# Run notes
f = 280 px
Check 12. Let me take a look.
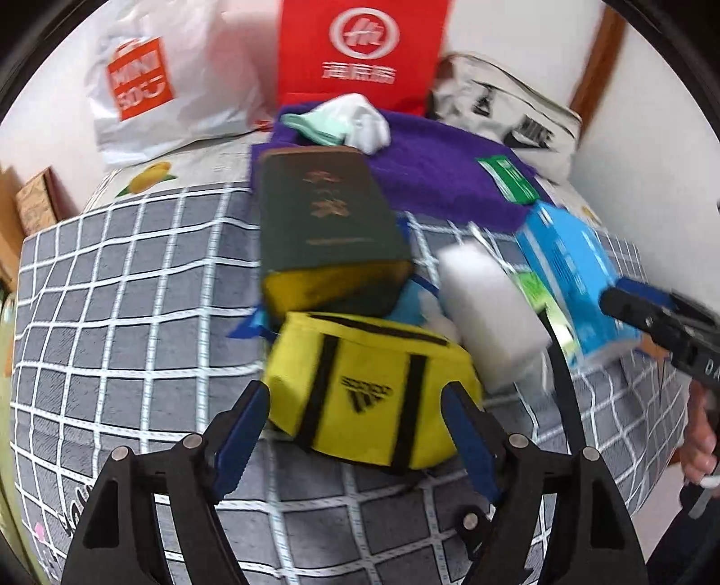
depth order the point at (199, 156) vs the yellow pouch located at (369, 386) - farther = The point at (199, 156).
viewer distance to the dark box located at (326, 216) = 14 cm.
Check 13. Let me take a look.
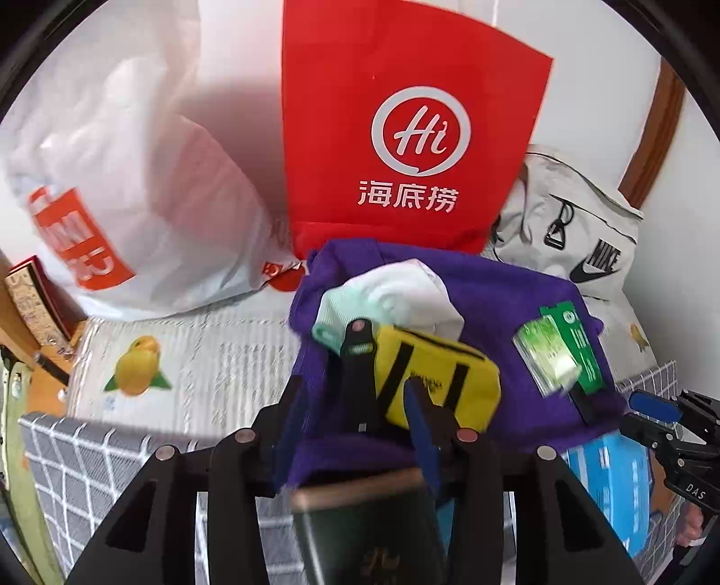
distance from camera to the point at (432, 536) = 11 cm.
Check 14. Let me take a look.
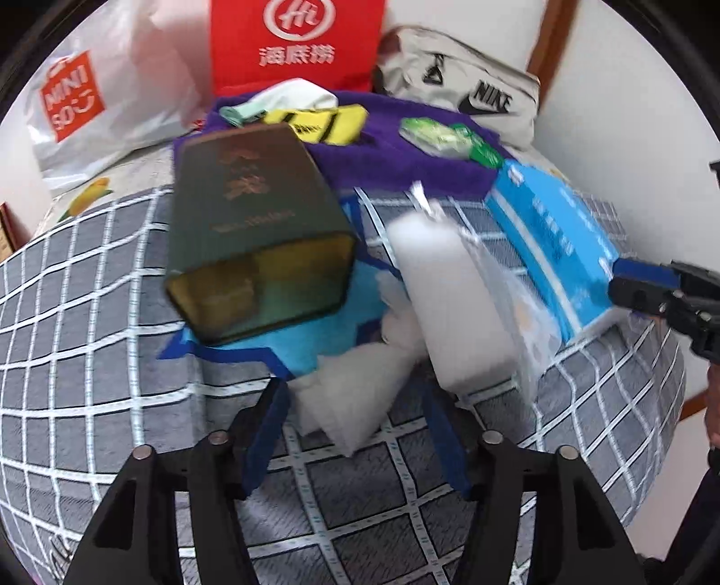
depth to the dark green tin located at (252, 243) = 9 cm.
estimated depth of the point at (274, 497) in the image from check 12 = 11 cm.
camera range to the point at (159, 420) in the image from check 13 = 18 cm.
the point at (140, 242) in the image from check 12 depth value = 18 cm.
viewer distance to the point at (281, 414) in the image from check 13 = 9 cm.
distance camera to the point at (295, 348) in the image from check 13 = 24 cm.
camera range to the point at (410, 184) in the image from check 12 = 22 cm.
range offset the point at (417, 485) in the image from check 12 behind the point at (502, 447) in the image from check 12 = 6 cm.
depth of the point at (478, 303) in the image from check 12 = 13 cm.
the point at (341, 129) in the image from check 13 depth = 18 cm.
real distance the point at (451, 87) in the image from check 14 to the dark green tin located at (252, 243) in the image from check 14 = 42 cm.
